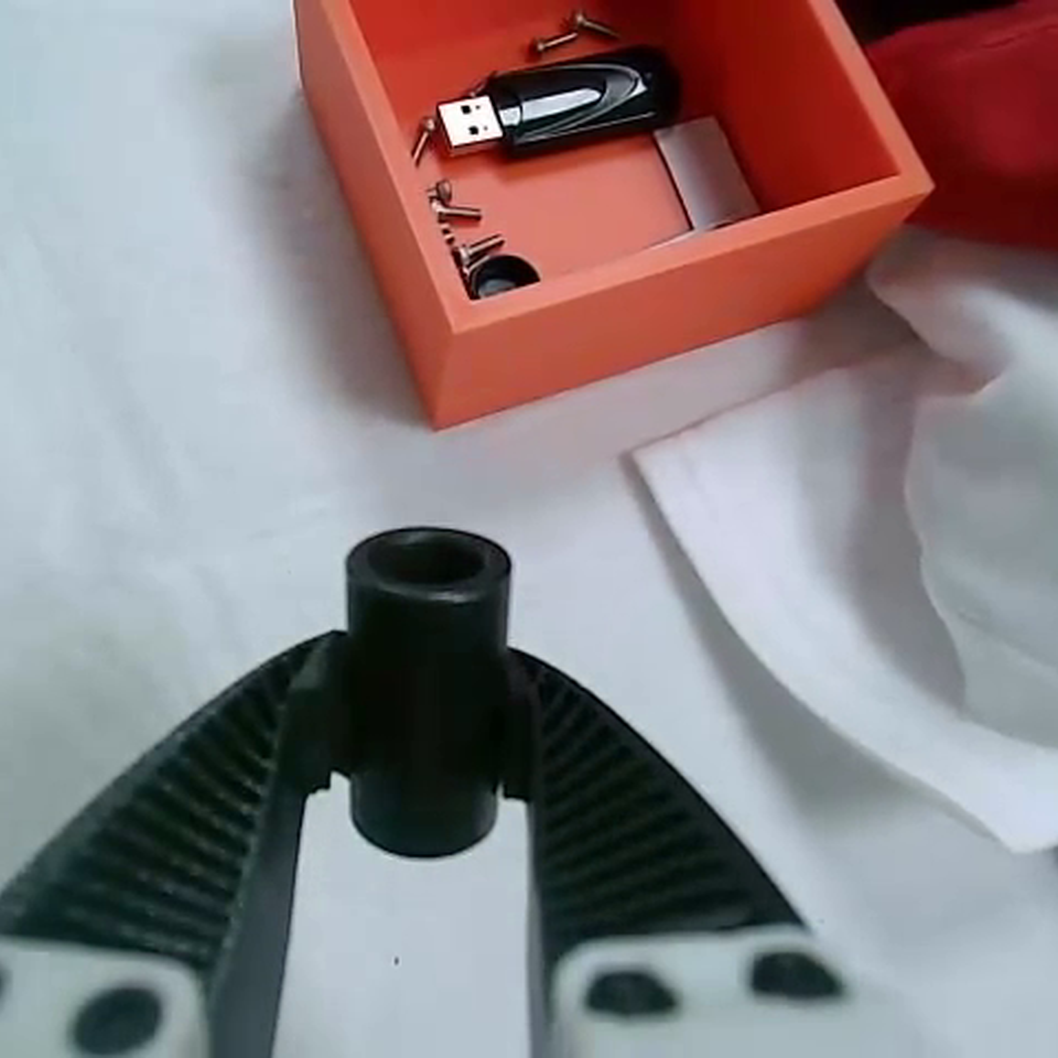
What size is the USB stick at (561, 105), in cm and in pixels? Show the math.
Physical size ≈ 6.1 cm
Edges: (441, 129), (678, 82)
Size in pixels = √((678 - 441)² + (129 - 82)²) = 242 px
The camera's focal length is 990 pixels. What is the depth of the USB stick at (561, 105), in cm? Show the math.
Depth = focal length × physical size / size in pixels = 990 × 6.1 / 242 = 25.0 cm
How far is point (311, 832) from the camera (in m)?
0.20
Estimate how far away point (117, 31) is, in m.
0.25
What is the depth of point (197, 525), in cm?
21.9
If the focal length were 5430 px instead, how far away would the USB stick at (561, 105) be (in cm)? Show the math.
Depth = focal length × physical size / size in pixels = 5430 × 6.1 / 242 = 136.9 cm
